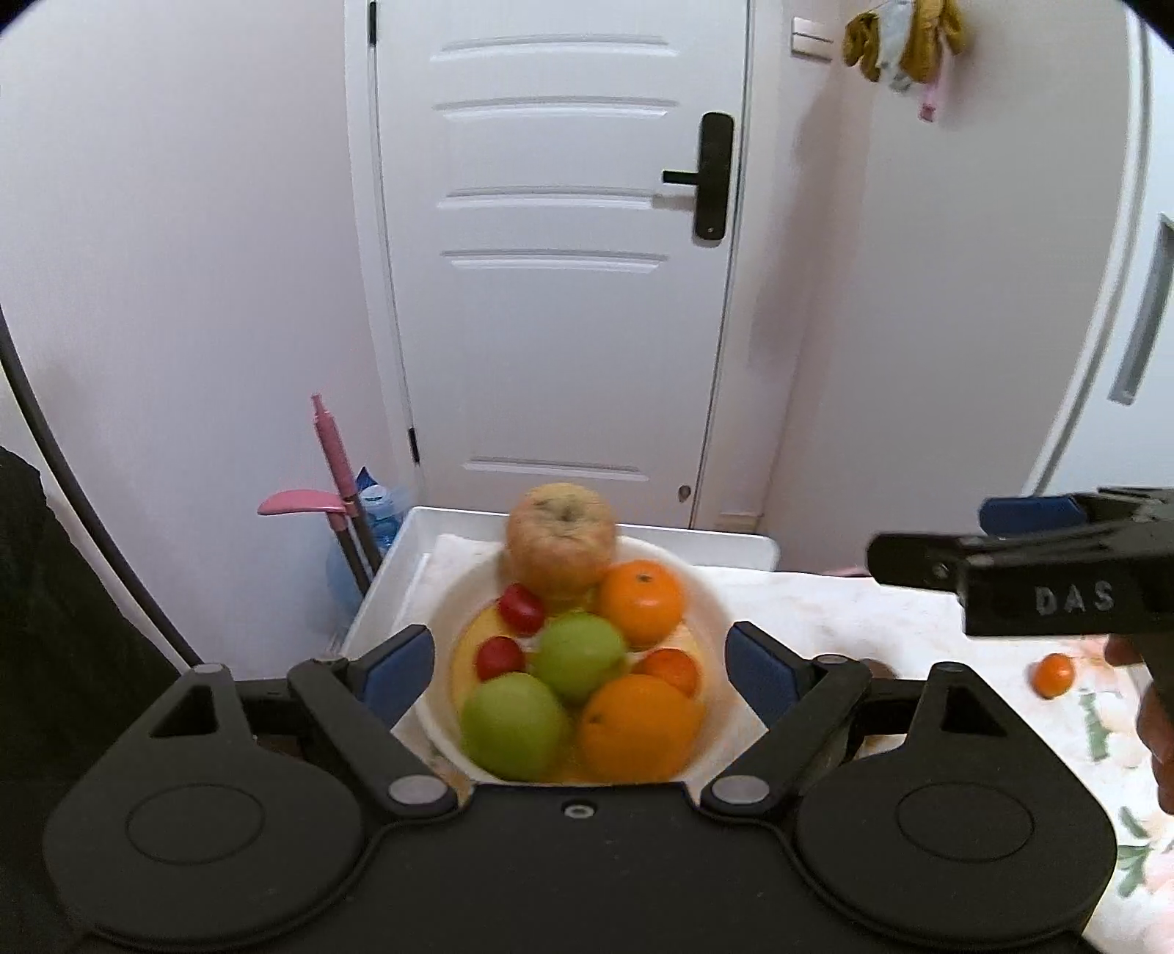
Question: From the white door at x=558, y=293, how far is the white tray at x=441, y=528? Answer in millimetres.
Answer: About 871 mm.

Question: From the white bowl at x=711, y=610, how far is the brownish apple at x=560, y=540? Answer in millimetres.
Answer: About 112 mm.

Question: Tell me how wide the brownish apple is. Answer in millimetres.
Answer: About 65 mm.

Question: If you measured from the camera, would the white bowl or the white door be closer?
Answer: The white bowl.

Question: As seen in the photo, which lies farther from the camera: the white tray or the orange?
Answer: The white tray.

